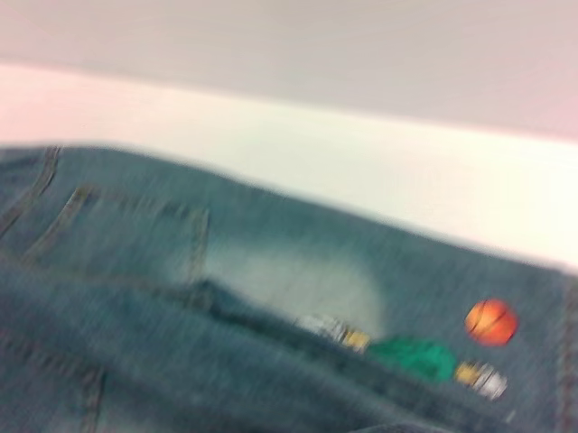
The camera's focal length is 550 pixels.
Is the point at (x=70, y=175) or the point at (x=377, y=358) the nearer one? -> The point at (x=377, y=358), I think.
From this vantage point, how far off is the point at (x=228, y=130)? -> Close to 49.5 centimetres.
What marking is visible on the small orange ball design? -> The orange ball design bears dark curved lines resembling those of a basketball.
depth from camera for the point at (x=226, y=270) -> Roughly 37.8 centimetres from the viewpoint.
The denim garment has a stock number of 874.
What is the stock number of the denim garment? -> The stock number of the denim garment is 874.
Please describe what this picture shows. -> The picture shows a blue denim garment with visible stitching and a colourful sports-themed decoration, lying against a bright white surface.
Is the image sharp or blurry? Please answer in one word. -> Blurry.
